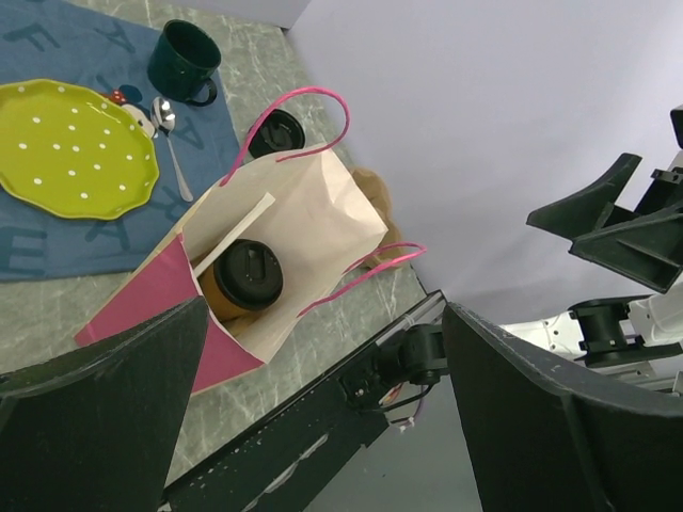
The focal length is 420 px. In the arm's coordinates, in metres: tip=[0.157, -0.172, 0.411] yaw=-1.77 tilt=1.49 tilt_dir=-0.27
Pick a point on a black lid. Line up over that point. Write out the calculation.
Black lid: pixel (248, 271)
Spot straight below the gripper: (69, 444)
Gap right in the picture ~ 0.100 m
Gap up in the picture ~ 0.185 m
Picture right, in the arm's axes = (cos(yaw), sin(yaw)) = (cos(-1.77), sin(-1.77)) = (-0.198, -0.980)
Picture up, in the arm's axes = (-sin(yaw), cos(yaw)) = (0.980, -0.198)
Move = gap right * picture right + gap up * picture up = 0.100 * (-0.198, -0.980) + 0.185 * (0.980, -0.198) = (0.161, -0.135) m
Goal = tip + move = (0.157, -0.172) + (0.161, -0.135) = (0.318, -0.307) m
Length of the move = sqrt(0.161**2 + (-0.135)**2) = 0.210 m
Lined up to begin with (within 0.02 m)? 0.210 >= 0.02, so no
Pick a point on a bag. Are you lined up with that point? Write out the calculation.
Bag: pixel (295, 202)
Spot straight below the gripper: (69, 444)
Gap right in the picture ~ 0.110 m
Gap up in the picture ~ 0.248 m
Picture right, in the arm's axes = (cos(yaw), sin(yaw)) = (cos(-1.77), sin(-1.77)) = (-0.198, -0.980)
Picture up, in the arm's axes = (-sin(yaw), cos(yaw)) = (0.980, -0.198)
Move = gap right * picture right + gap up * picture up = 0.110 * (-0.198, -0.980) + 0.248 * (0.980, -0.198) = (0.221, -0.157) m
Goal = tip + move = (0.157, -0.172) + (0.221, -0.157) = (0.378, -0.329) m
Length of the move = sqrt(0.221**2 + (-0.157)**2) = 0.271 m
Lined up (within 0.02 m)? 0.271 >= 0.02, so no
